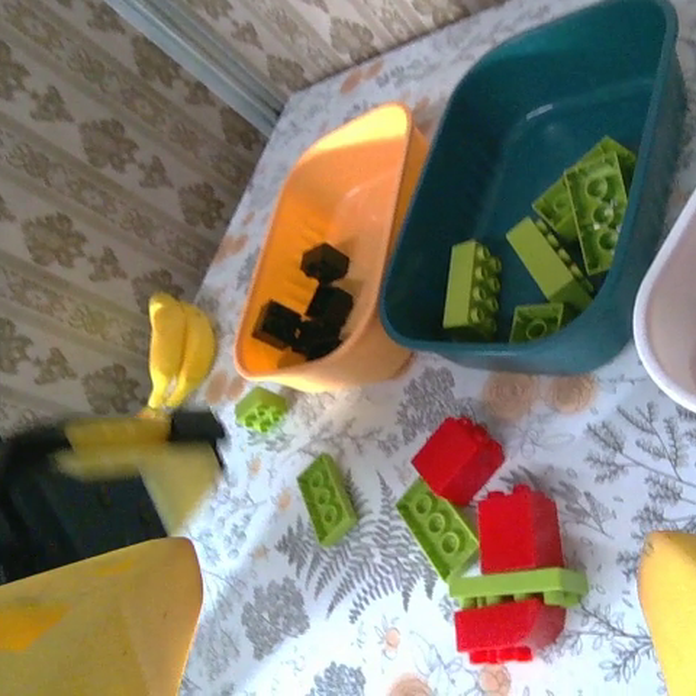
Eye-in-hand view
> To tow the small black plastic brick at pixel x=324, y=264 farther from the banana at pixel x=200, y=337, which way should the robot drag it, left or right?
Right
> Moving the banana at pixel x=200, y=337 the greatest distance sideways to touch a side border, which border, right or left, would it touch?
Right
